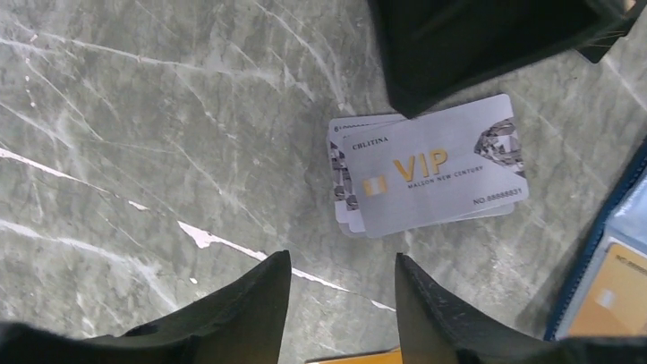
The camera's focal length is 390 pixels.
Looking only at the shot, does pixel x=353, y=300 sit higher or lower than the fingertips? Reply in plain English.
In the shot, pixel x=353, y=300 appears lower than the fingertips.

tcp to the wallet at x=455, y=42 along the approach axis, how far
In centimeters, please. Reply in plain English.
The along-axis distance from the fingertips to the wallet at x=455, y=42 works out to 3.1 centimeters.

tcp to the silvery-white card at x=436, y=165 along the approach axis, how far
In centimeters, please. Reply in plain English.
The along-axis distance from the fingertips to the silvery-white card at x=436, y=165 works out to 6.4 centimeters.

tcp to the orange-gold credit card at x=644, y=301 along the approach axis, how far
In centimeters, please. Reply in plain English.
The along-axis distance from the fingertips to the orange-gold credit card at x=644, y=301 works out to 1.1 centimeters.

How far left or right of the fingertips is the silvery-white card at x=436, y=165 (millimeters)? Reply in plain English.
For the fingers to line up with the silvery-white card at x=436, y=165, the hand should shift 45 millimeters right.

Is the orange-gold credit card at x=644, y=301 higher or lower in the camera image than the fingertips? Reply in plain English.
The orange-gold credit card at x=644, y=301 is lower in the camera image.

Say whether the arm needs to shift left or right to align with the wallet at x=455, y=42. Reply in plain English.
The wallet at x=455, y=42 lies to the gripper's right.

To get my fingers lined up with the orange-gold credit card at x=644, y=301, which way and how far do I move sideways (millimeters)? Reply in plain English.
Compared with the fingertips, the orange-gold credit card at x=644, y=301 sits off to the side by 153 millimeters right.

